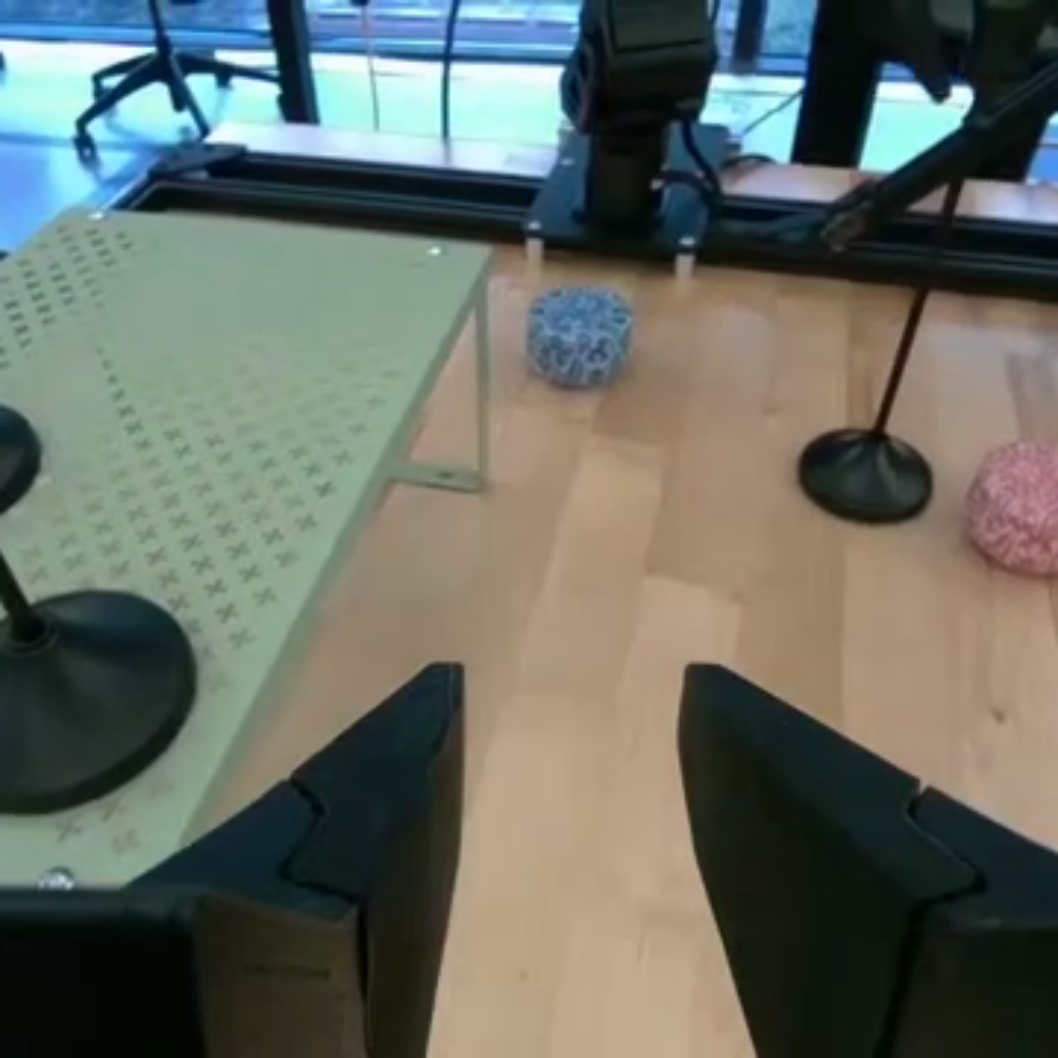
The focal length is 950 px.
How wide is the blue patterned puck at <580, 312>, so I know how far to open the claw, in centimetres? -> roughly 5.9 cm
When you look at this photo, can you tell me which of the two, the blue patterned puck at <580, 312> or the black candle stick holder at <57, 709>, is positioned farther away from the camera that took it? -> The blue patterned puck is farther.
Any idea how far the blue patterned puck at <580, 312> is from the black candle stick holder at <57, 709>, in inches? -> Roughly 16.2 in.
